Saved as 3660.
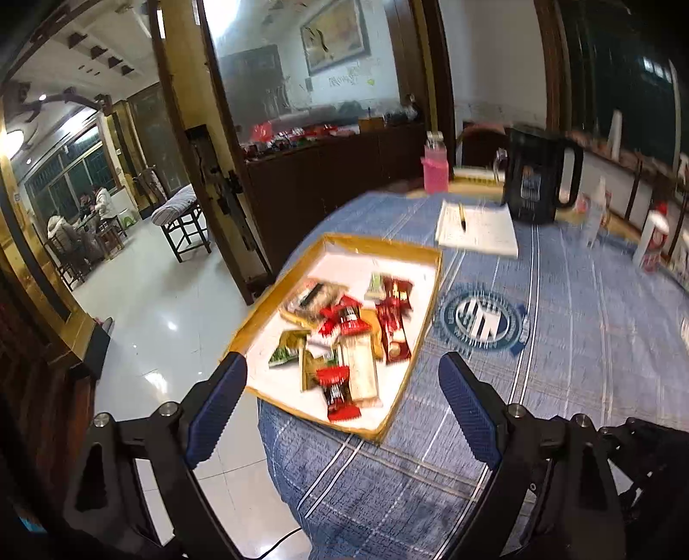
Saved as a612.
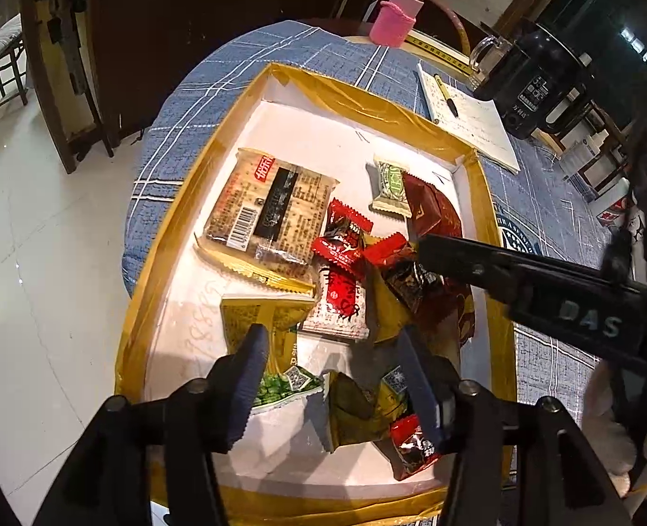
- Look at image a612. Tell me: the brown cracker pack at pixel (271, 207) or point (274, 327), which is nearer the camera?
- Point (274, 327)
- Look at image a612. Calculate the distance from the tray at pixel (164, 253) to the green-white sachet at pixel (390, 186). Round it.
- Around 7 in
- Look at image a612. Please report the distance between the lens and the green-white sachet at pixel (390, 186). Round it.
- Around 9 in
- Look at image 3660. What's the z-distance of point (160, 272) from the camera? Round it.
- Around 86 in
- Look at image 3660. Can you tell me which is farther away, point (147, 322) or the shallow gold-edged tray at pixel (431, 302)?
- Point (147, 322)
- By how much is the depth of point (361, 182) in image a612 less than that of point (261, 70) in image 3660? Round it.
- 30 in
